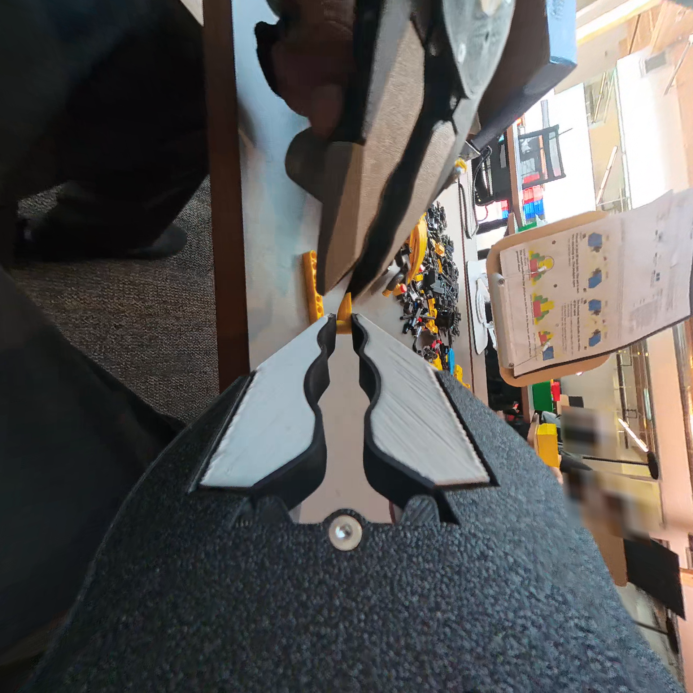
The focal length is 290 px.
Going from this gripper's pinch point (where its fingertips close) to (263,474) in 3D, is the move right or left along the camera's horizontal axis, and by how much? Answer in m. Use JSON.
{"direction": "left", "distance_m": 0.018}

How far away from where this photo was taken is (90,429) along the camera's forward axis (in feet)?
0.642

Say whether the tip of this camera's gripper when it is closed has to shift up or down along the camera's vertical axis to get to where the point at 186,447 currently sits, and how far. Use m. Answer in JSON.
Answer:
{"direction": "down", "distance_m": 0.039}

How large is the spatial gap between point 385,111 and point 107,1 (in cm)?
27.0

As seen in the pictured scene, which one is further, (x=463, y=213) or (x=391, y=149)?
(x=463, y=213)

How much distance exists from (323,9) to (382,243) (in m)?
0.097

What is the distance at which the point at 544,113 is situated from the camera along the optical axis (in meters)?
3.970

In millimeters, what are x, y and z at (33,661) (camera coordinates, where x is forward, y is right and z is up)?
(201, -216, -218)

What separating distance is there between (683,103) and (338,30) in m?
7.293

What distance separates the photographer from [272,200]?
0.196 metres

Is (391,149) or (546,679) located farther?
(391,149)

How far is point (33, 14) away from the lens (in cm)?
18.4

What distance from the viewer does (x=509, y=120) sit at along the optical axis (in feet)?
1.404

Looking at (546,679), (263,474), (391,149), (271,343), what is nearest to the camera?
(546,679)

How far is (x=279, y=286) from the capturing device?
0.195 m

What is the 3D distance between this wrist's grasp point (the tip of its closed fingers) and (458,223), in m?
0.606

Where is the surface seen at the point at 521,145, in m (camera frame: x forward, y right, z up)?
(2.456, 1.474, 1.697)

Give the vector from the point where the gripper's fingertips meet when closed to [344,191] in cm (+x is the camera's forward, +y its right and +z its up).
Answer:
(-3.4, -0.1, 4.9)

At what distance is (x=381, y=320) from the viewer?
1.029ft

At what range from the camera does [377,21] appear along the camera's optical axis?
9.4 centimetres

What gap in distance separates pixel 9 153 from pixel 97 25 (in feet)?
0.371

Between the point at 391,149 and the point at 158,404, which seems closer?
the point at 391,149

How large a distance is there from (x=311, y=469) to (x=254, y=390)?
31mm

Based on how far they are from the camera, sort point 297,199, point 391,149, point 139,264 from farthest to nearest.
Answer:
point 139,264 > point 297,199 > point 391,149

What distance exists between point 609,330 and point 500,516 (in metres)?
0.781

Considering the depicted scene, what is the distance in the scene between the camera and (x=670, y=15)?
14.347 ft

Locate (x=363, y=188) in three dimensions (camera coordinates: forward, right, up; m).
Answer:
(0.119, 0.007, 0.064)
